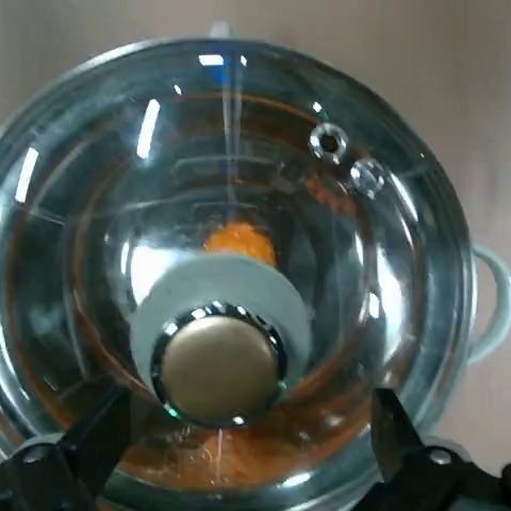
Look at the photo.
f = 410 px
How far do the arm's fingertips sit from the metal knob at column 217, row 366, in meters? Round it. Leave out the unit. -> 0.04
